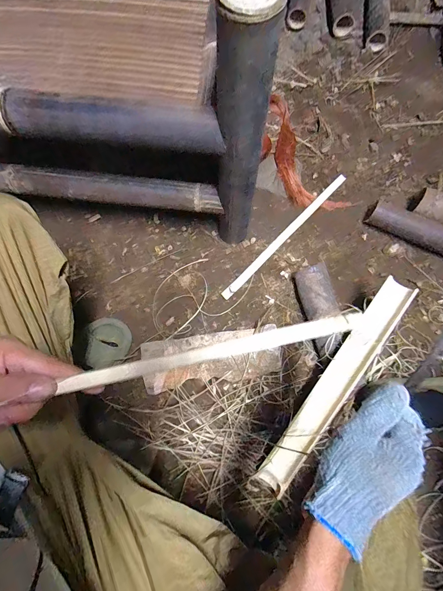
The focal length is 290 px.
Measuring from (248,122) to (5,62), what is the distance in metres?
0.414

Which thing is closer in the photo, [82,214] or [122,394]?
[122,394]

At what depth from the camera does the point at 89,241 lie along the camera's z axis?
723 millimetres

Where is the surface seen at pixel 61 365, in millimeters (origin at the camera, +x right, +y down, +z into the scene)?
(-145, 64, 259)

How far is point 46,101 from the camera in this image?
0.418m

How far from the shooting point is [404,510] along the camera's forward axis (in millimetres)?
420

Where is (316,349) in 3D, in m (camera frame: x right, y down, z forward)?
(0.218, 0.125, 0.660)

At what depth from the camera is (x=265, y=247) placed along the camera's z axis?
721mm

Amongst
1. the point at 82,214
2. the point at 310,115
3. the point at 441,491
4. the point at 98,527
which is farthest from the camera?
the point at 310,115

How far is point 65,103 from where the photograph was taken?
1.366ft

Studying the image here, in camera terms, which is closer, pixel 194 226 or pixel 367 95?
pixel 194 226

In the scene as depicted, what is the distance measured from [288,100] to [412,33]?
477 mm

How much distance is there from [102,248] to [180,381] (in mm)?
386

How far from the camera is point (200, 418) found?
59.2 cm

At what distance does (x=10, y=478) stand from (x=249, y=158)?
0.502 meters

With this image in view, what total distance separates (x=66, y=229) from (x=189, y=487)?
66.3 cm

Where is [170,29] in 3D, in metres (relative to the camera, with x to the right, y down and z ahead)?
(-0.085, -0.444, 0.481)

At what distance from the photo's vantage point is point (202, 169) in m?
0.884

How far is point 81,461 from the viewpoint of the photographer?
0.374m

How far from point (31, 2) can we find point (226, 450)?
34.91 inches

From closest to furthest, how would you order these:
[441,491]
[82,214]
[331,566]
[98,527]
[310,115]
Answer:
[331,566]
[98,527]
[441,491]
[82,214]
[310,115]

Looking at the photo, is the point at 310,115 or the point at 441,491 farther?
the point at 310,115

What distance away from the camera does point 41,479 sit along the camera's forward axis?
12.92 inches
